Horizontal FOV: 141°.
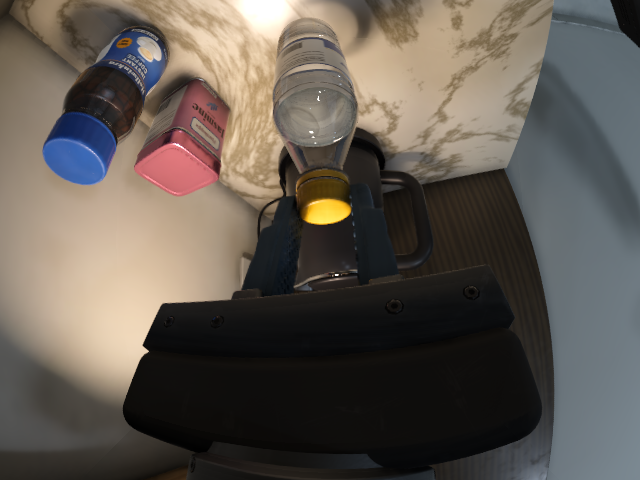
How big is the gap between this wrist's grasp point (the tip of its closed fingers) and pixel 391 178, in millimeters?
264

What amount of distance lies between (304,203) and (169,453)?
352mm

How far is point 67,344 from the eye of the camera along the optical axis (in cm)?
15.1

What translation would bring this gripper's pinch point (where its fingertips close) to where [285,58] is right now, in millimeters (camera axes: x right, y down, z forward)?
(-31, -121, 15)

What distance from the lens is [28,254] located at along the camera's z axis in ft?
0.426

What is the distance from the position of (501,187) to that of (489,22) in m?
0.363

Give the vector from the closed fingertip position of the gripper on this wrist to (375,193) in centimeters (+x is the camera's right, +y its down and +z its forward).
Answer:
(7.4, -4.4, 20.1)

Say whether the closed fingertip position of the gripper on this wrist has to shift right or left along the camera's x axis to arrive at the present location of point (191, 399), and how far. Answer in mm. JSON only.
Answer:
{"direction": "left", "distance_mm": 35}

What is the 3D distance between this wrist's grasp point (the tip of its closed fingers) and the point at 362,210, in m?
0.039

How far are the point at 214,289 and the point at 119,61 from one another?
0.347m

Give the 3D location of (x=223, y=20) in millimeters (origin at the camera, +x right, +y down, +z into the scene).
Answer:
(-99, -224, 185)

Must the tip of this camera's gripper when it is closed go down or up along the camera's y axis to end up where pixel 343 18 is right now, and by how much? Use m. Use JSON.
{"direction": "up", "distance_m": 0.207}

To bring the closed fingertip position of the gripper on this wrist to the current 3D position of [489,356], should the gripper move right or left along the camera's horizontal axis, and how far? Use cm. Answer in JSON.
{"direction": "right", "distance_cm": 3.3}

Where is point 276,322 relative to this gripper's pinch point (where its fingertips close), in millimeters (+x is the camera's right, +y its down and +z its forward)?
(-15, 44, -87)

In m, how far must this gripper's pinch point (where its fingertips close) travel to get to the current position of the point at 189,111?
0.195

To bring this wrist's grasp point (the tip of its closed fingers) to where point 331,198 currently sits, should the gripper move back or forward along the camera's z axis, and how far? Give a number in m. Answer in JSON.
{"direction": "back", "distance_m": 0.021}

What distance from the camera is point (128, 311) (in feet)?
0.774

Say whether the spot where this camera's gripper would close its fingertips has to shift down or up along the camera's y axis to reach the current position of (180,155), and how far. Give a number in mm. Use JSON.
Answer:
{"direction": "up", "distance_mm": 62}

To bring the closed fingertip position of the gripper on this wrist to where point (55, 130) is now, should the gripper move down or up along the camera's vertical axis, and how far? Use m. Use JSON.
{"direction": "up", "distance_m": 0.057}

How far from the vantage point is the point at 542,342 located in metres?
0.331
